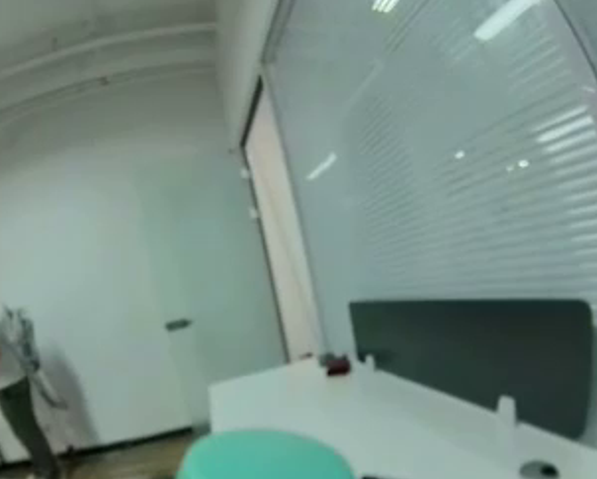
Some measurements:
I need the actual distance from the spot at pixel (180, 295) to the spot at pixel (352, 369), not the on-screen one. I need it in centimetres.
161.4 cm

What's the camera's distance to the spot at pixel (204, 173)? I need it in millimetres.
2457 mm

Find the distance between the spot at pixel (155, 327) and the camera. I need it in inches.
87.7 in

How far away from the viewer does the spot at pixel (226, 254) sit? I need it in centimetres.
236.0 cm

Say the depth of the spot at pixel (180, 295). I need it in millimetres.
2196 mm

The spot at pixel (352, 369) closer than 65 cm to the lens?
No

